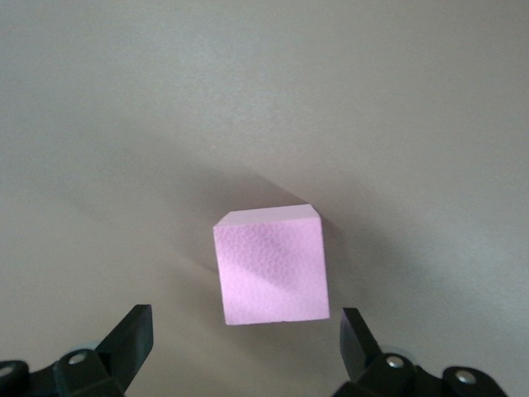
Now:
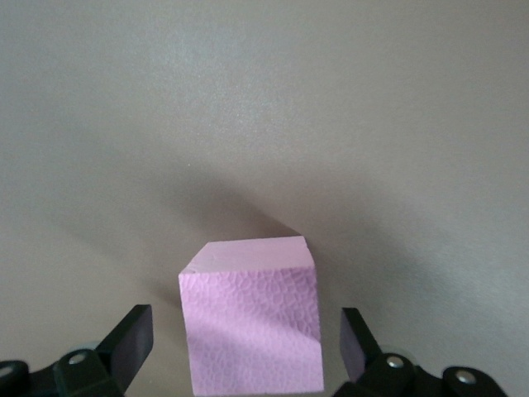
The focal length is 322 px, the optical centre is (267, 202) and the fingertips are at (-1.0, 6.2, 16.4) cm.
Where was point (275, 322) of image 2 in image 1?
[290, 263]
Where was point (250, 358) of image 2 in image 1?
[270, 292]
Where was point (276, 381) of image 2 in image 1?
[290, 311]
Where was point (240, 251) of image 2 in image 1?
[260, 213]
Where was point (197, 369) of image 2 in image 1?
[227, 302]
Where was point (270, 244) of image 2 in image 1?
[283, 209]
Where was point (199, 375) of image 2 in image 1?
[230, 307]
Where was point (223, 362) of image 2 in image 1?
[248, 296]
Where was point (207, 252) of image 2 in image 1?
[232, 216]
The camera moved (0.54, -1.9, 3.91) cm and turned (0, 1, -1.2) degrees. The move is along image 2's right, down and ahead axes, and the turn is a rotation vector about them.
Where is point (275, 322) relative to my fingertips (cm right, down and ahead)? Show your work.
Match in image 1: (290, 263)
Lens distortion: small
Without the rotation = (290, 263) rotated by (0, -1, 1.2) degrees = (283, 263)
Shift in y = 263 - 322 = -59 px
Pixels from centre = 263 - 202 = 61 px
Depth = (focal length * move down - pixels from centre * move ahead) / shift = (322 * (-1.9) - 61 * 3.91) / (-59) = (-611.8 - 238.51) / (-59) = -850.31 / (-59) = 14.4 cm
Right of the camera = (x - centre x) * depth / focal length = (275 - 267) * 14.4 / 322 = 0.4 cm
Down from the camera = (y - centre y) * depth / focal length = (322 - 202) * 14.4 / 322 = 5.4 cm
From the fingertips = (right, down, depth) - fingertips = (0.4, 5.4, 14.4) - (-1.0, 6.2, 16.4) = (1.4, -0.8, -2.0) cm
If I closed now, would that point be between the fingertips? yes
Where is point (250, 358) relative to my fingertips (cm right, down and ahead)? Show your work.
Match in image 1: (270, 292)
Lens distortion: small
Without the rotation = (270, 292) rotated by (0, -1, 1.2) degrees = (262, 292)
Shift in y = 292 - 358 = -66 px
Pixels from centre = 292 - 202 = 90 px
Depth = (focal length * move down - pixels from centre * move ahead) / shift = (322 * (-1.9) - 90 * 3.91) / (-66) = (-611.8 - 351.9) / (-66) = -963.7 / (-66) = 14.6 cm
Right of the camera = (x - centre x) * depth / focal length = (250 - 267) * 14.6 / 322 = -0.8 cm
Down from the camera = (y - centre y) * depth / focal length = (358 - 202) * 14.6 / 322 = 7.1 cm
From the fingertips = (right, down, depth) - fingertips = (-0.8, 7.1, 14.6) - (-1.0, 6.2, 16.4) = (0.2, 0.9, -1.8) cm
If I closed now, would that point be between the fingertips? yes
